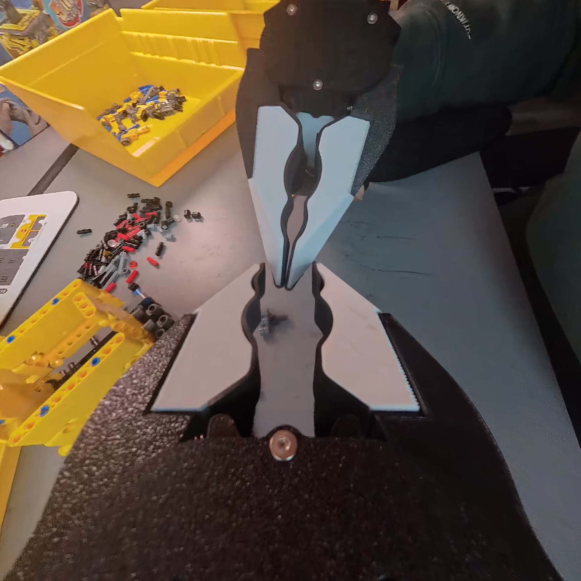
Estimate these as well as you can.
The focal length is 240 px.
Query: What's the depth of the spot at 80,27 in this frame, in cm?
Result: 37.9cm
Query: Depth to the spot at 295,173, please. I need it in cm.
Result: 16.2cm
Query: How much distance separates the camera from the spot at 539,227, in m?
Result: 0.172m
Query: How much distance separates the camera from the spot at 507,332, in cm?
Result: 17.5cm
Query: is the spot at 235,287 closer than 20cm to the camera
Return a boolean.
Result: True
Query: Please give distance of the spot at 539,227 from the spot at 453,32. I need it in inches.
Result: 6.6in
